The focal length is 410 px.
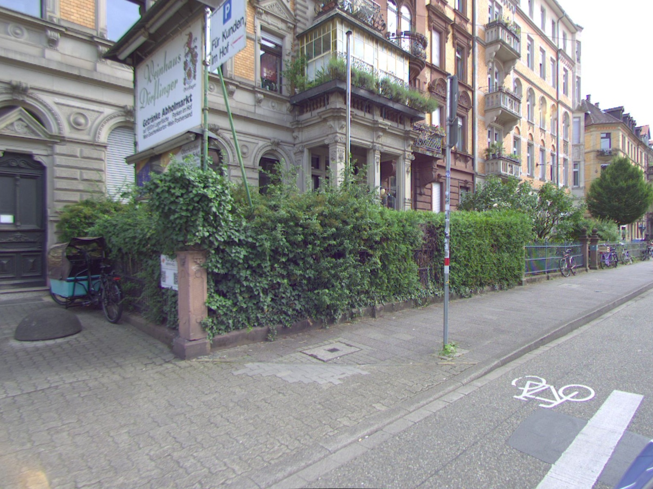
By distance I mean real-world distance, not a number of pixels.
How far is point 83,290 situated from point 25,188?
3640mm

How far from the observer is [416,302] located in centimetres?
829

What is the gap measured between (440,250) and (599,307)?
348 cm

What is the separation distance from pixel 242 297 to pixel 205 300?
0.55 meters

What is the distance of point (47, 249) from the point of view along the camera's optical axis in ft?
25.1

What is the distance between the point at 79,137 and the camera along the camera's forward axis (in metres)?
9.45

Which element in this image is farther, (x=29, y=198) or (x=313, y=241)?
(x=29, y=198)

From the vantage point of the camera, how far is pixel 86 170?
9.53 m

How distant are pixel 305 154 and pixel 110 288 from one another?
8.36 m

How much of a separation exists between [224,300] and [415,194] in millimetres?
14752

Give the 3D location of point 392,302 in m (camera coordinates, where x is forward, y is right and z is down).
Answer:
(7.72, 1.26, 1.07)

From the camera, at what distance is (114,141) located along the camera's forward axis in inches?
403

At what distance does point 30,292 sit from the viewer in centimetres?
880

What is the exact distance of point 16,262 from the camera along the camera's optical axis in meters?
8.96

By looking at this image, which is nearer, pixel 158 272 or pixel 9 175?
pixel 158 272

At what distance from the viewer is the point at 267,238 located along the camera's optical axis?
561 centimetres

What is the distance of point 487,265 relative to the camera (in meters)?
10.4

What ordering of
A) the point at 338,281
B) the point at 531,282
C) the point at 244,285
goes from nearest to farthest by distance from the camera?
1. the point at 244,285
2. the point at 338,281
3. the point at 531,282

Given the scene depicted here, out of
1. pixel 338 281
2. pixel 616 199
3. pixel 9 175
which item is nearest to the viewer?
pixel 338 281

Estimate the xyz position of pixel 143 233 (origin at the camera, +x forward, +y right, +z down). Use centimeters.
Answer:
(569, -253, -14)

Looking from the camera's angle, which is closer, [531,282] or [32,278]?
[32,278]

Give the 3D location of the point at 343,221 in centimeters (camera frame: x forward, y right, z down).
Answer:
(677, 28, -37)

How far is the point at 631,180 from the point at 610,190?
1.72m
